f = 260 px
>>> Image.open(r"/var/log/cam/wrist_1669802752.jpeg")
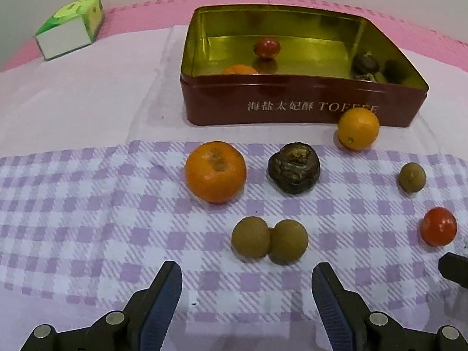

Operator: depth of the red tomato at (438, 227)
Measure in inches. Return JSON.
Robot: {"answer_in": 6.2}
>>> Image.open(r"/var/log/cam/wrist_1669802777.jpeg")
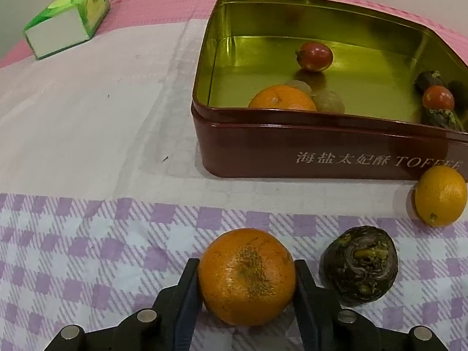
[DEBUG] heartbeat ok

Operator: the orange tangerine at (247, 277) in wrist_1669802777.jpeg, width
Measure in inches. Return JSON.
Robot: {"answer_in": 1.5}
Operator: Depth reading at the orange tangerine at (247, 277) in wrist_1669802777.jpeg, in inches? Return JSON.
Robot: {"answer_in": 3.8}
